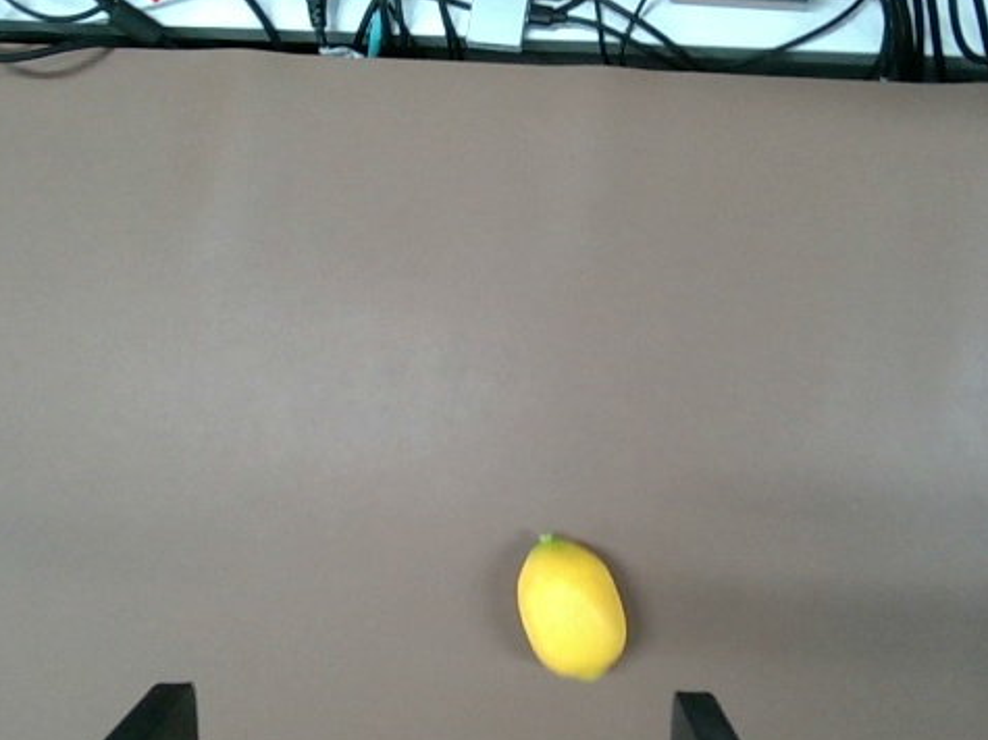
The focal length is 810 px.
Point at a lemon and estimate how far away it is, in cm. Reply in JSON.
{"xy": [568, 612], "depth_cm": 48.6}
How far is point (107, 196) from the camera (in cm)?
58.6
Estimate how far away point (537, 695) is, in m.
0.545
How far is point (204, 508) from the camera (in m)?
0.572
